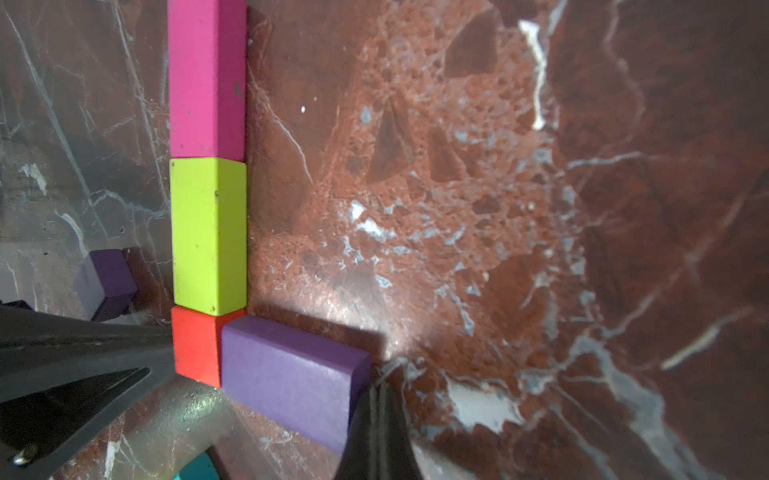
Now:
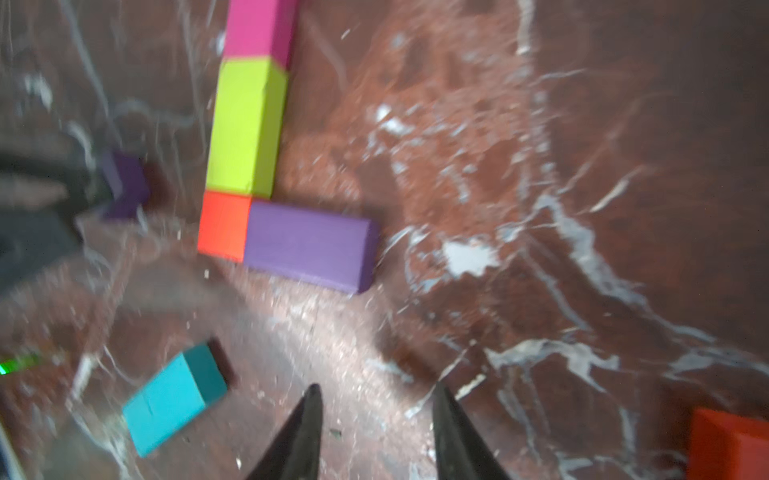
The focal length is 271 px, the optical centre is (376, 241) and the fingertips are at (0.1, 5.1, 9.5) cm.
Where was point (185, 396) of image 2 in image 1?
out of view
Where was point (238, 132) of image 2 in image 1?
[195, 244]
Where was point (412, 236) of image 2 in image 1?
[407, 369]
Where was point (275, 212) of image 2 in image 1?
[248, 342]
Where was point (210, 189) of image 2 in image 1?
[178, 304]
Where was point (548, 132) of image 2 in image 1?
[582, 247]
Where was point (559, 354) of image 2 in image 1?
out of view
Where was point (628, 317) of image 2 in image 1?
out of view
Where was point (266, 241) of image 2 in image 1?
[242, 374]
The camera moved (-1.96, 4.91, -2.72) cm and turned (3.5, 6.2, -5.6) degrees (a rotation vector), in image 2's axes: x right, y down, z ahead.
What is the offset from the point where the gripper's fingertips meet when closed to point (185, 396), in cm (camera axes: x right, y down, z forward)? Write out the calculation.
Same point in image 1: out of view, so can't triangulate
Depth ≈ 14.0 cm
Right of the camera ≈ -9.9 cm
Down from the camera ≈ 7.5 cm
Offset = (right, down, depth) - fingertips = (-9.9, 7.5, 14.0) - (0.1, 5.1, 9.5) = (-10.0, 2.4, 4.5) cm
Between the fingers? no
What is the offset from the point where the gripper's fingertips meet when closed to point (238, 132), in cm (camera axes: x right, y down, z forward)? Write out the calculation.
Same point in image 1: (195, 244)
Lens distortion: small
Corrected for the turn = (195, 244) rotated by (-3.5, -6.2, 5.6) degrees = (149, 241)
Shift in y = 241 - 132 = 109 px
Pixels from centre = 241 - 241 = 0 px
Depth = (focal length * move down - pixels from centre * move ahead) / shift = (271 * 4.91 - 0 * (-2.72)) / 109 = (1330.61 - 0) / 109 = 1330.61 / 109 = 12.2 cm
Right of the camera ≈ -6.2 cm
Down from the camera ≈ -4.6 cm
Offset = (right, down, depth) - fingertips = (-6.2, -4.6, 12.2) - (0.1, 5.1, 9.5) = (-6.3, -9.7, 2.7) cm
Between the fingers? no
